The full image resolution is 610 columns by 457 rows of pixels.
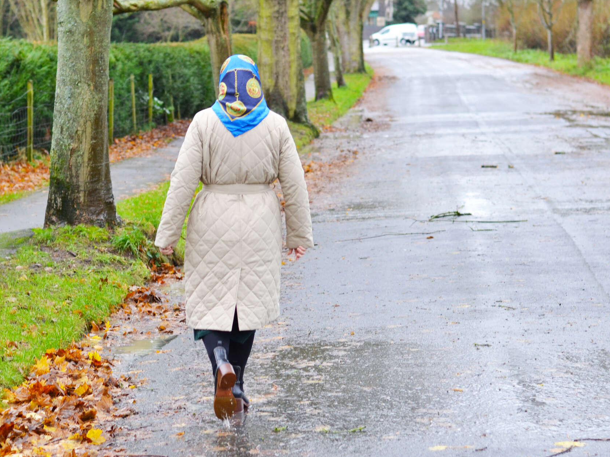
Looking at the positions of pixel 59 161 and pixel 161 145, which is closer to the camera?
pixel 59 161

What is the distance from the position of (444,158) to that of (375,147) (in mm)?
2870

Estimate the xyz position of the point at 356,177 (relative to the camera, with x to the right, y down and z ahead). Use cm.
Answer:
(86, -86, 1634)

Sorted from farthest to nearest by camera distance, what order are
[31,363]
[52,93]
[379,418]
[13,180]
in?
[52,93], [13,180], [31,363], [379,418]

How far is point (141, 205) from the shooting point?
12691 mm

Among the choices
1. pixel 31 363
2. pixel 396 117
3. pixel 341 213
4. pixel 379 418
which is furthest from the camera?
pixel 396 117

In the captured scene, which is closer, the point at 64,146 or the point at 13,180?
the point at 64,146

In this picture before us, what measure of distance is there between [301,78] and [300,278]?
1596 centimetres

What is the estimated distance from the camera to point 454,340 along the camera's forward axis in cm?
675

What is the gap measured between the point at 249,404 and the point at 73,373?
4.67ft

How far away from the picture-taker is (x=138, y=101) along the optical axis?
24510 mm

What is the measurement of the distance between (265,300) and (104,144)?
5.37 metres

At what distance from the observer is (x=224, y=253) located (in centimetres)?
523

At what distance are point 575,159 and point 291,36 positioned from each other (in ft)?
32.3

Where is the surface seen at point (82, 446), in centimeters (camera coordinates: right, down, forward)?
(-114, 113, 496)

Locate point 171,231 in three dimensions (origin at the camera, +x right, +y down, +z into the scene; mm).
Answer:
(-728, 19, 5257)

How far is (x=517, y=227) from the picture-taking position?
437 inches

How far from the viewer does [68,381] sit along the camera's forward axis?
615 centimetres

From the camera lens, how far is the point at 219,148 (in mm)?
5165

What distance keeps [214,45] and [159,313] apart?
11375 mm

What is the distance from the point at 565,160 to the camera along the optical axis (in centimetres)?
1705

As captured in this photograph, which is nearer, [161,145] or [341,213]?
[341,213]

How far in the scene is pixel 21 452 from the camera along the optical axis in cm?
482
